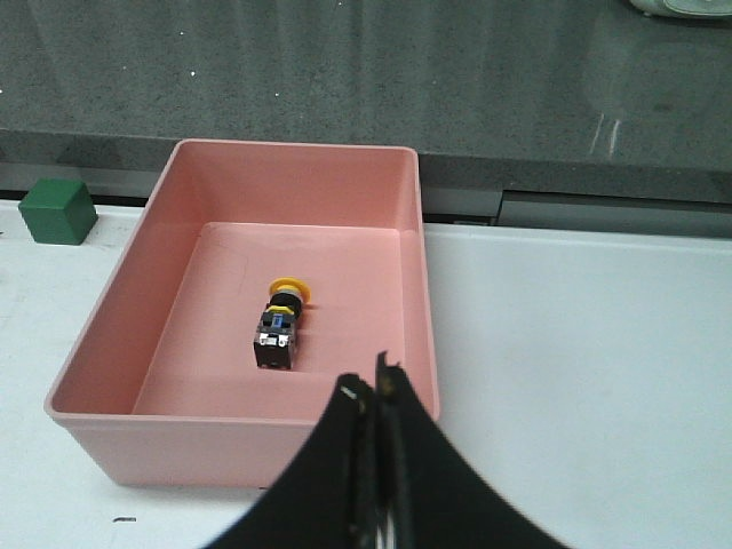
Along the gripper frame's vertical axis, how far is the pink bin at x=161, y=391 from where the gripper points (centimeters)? down 19
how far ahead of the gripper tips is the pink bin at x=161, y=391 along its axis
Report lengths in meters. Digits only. 0.30
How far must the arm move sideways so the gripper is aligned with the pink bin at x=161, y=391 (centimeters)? left 17
